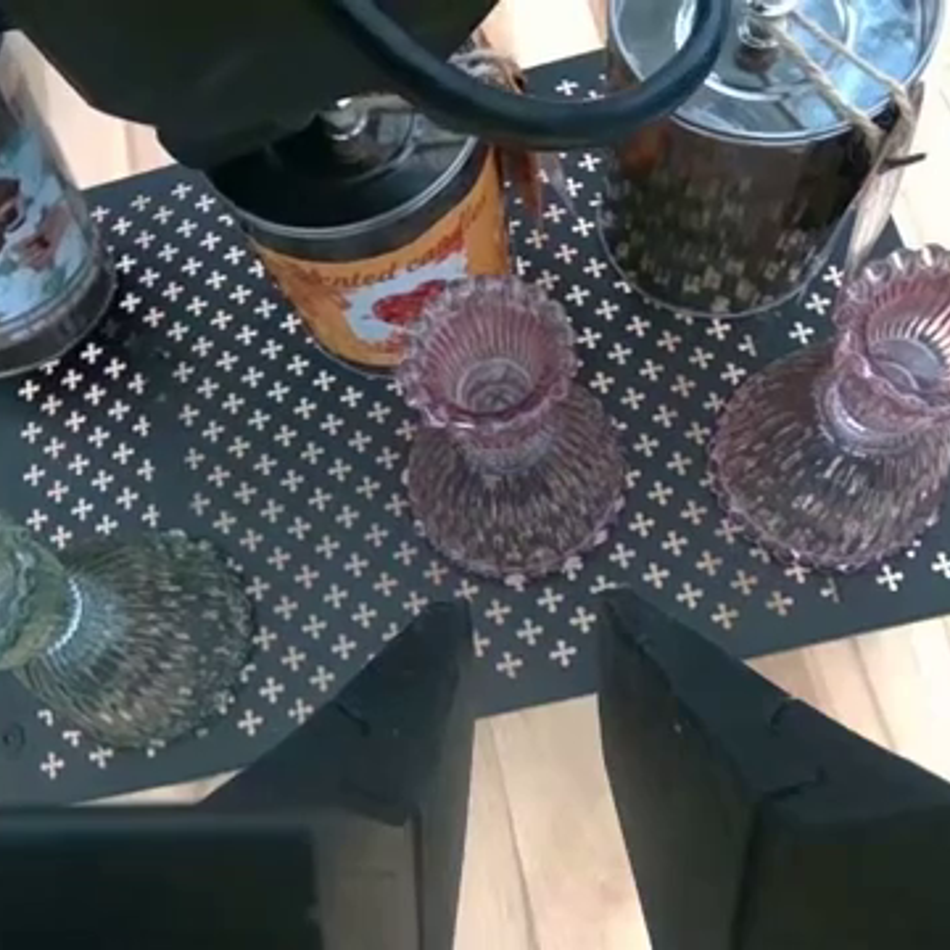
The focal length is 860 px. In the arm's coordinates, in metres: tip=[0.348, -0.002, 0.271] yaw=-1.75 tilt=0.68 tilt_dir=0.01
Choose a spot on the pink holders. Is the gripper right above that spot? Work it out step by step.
Pink holders: at (500, 420)
Where the gripper would land: (573, 694)
Offset right in the image ≈ -0.011 m
Offset up in the image ≈ 0.052 m
Image right, in the arm's axes = (cos(yaw), sin(yaw)) = (cos(-1.75), sin(-1.75)) = (-0.178, -0.984)
Image up, in the arm's axes = (-sin(yaw), cos(yaw)) = (0.984, -0.178)
Move = offset right × image right + offset up × image up = -0.011 × (-0.178, -0.984) + 0.052 × (0.984, -0.178) = (0.053, 0.002) m
New position = tip + move = (0.348, -0.002) + (0.053, 0.002) = (0.401, 0.000) m
Length of the move = √(0.053² + 0.002²) = 0.053 m
Lined up (within 0.02 m)? 0.053 ≥ 0.02, so no
